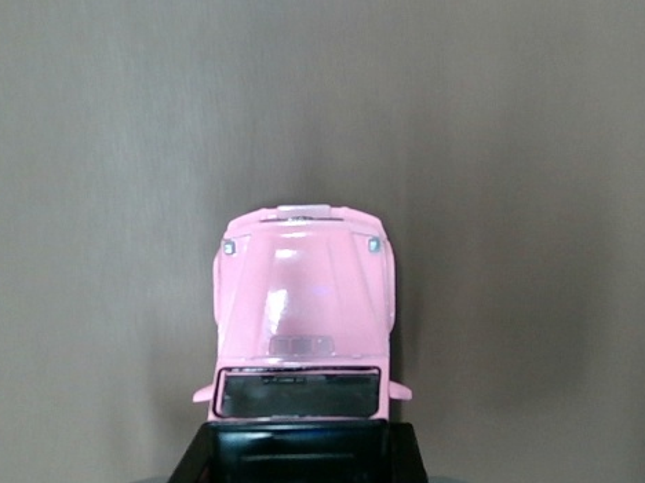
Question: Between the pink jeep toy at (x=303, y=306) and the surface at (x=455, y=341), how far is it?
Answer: Approximately 0.057 metres

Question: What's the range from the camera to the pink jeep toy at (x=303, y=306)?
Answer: Approximately 0.140 metres

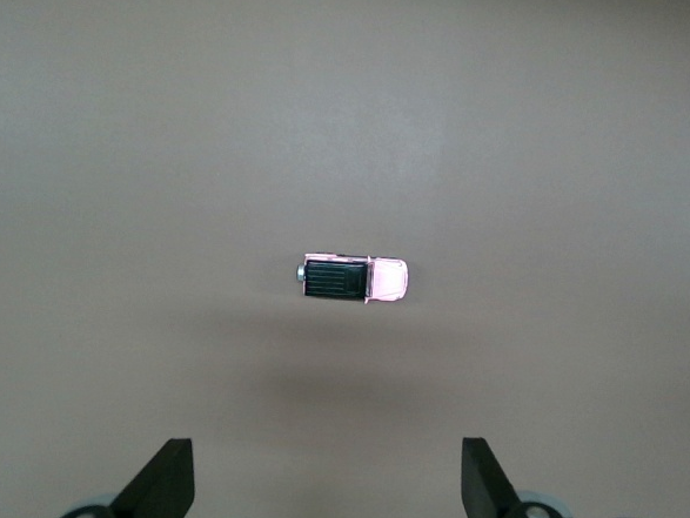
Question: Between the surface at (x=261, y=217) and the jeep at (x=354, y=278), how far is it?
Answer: Approximately 0.139 metres

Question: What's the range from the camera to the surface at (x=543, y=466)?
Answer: Approximately 0.586 metres

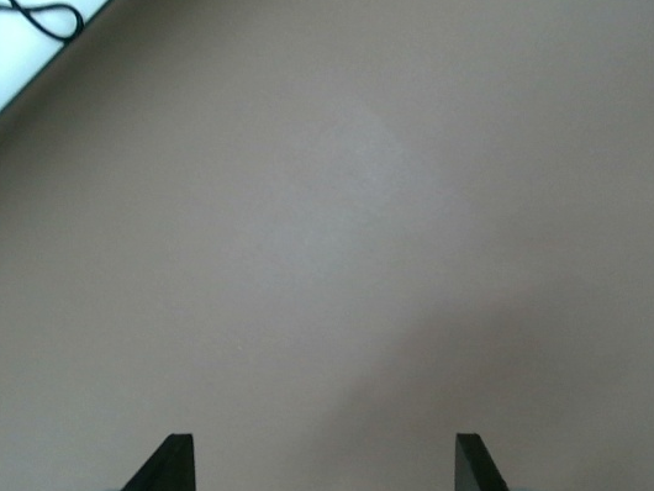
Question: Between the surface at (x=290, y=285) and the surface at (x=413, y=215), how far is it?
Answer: Approximately 0.143 metres

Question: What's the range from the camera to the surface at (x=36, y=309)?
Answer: Approximately 0.515 metres

